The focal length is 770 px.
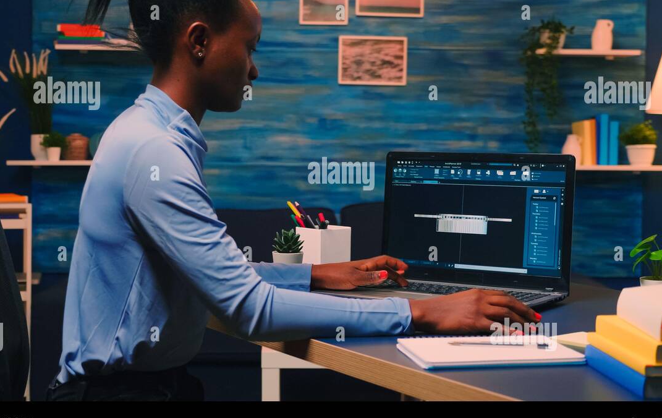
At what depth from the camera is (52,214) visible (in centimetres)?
395

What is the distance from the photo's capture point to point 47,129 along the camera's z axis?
150 inches

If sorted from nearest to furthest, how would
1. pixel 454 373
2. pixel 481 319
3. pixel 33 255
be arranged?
pixel 454 373 → pixel 481 319 → pixel 33 255

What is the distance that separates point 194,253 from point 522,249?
2.48 feet

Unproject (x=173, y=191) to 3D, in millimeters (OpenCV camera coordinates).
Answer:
(-238, -27, 1176)

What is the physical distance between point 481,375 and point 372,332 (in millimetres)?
261

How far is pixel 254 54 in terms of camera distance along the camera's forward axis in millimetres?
4129

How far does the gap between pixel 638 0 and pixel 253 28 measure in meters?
3.25

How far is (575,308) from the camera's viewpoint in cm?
152

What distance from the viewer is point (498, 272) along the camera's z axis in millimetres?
1639

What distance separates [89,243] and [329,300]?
16.0 inches

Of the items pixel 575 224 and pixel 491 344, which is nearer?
pixel 491 344

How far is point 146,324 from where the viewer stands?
4.05 feet

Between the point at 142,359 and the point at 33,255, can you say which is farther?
the point at 33,255

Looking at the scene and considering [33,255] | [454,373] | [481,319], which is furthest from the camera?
[33,255]

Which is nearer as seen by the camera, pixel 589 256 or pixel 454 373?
pixel 454 373

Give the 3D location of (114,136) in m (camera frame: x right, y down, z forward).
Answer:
(-0.35, -0.12, 1.27)

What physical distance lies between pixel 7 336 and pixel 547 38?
3.39 meters

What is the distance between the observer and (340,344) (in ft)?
3.93

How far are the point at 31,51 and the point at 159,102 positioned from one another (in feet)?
9.60

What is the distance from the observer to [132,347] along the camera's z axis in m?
1.22

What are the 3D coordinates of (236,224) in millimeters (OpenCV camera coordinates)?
(-446, 71, 3657)

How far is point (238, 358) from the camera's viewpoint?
10.2 ft
